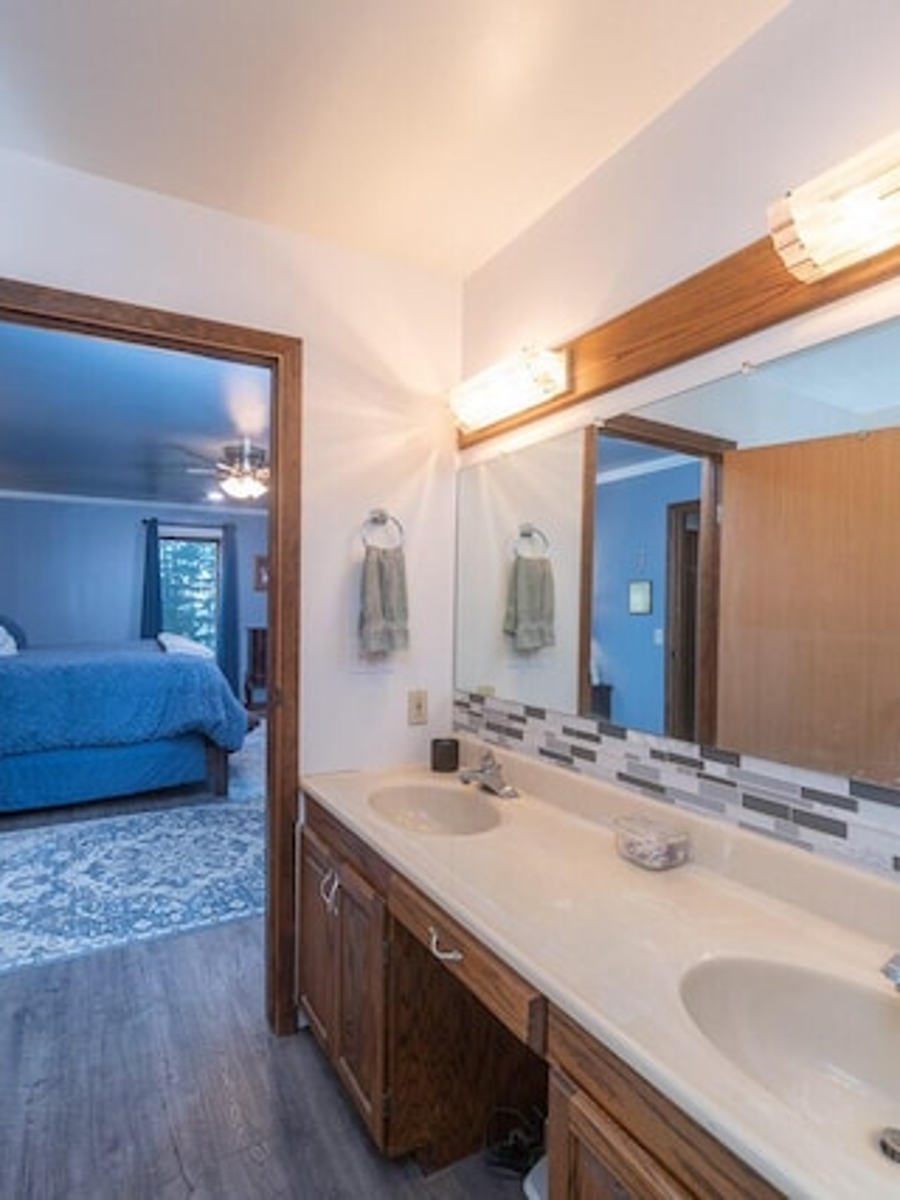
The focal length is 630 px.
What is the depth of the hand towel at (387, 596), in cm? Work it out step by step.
Edges: (382, 547), (382, 659)
True size ≈ 34.8 cm
Size in the image = 659 - 547 = 112 px
Depth = focal length · true size / size in the image = 630 · 34.8 / 112 = 195.8 cm
